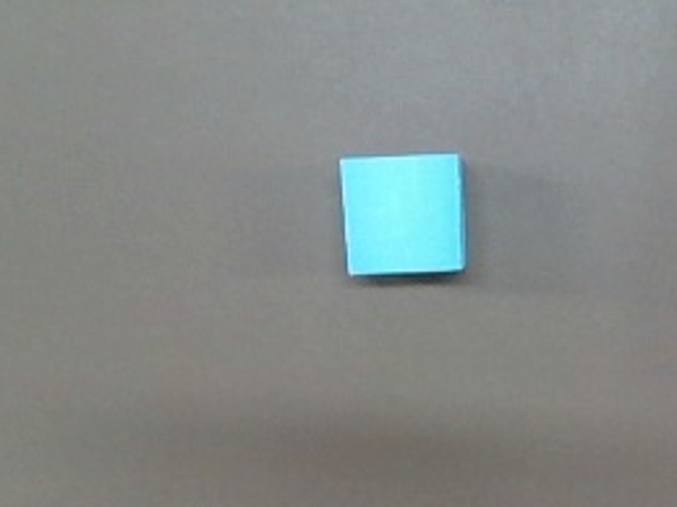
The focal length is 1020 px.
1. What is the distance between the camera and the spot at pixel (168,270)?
24.0 inches.
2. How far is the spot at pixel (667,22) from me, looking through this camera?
22.0 inches.
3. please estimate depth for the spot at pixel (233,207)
23.7 inches.
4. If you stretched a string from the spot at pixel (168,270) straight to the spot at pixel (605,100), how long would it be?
10.6 inches.
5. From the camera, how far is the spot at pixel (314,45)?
23.1 inches.
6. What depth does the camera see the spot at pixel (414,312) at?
23.3 inches.
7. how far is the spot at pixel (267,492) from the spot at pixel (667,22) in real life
14.1 inches.
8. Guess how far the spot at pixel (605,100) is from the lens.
22.4 inches.
